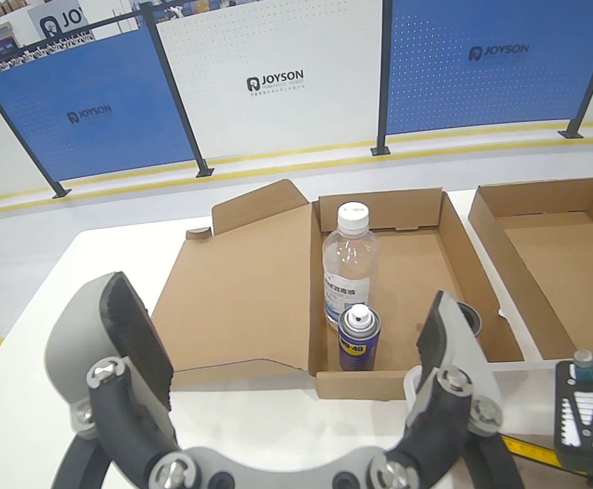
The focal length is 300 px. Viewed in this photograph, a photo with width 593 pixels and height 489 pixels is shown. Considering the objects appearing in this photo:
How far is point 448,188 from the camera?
1960mm

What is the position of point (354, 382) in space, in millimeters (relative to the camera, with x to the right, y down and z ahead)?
(62, 144, 301)

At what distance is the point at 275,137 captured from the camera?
248.1 cm

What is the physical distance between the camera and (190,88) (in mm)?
2219

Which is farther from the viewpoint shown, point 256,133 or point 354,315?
point 256,133

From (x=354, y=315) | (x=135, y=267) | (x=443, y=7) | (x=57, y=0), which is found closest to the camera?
(x=354, y=315)

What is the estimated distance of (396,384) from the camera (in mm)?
300

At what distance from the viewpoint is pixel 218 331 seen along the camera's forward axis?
39.0 centimetres

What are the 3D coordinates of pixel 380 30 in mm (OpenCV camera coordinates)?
(534, -1365, 2002)

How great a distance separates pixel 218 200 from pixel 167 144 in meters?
0.77

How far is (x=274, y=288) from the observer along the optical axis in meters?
0.41

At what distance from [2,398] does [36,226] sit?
2600mm

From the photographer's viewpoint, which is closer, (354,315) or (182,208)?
(354,315)

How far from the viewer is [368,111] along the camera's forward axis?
2.33 m

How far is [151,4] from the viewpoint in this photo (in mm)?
1950

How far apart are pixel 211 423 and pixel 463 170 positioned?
2269mm

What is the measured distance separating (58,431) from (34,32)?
322.5 centimetres

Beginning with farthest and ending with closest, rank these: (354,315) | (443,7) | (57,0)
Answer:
(57,0) → (443,7) → (354,315)

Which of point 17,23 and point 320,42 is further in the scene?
point 17,23

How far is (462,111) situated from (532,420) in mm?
2537

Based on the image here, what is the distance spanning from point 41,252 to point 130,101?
51.25 inches

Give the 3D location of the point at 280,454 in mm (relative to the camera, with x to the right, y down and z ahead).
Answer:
(-16, 229, 299)

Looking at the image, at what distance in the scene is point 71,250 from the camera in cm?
62.7
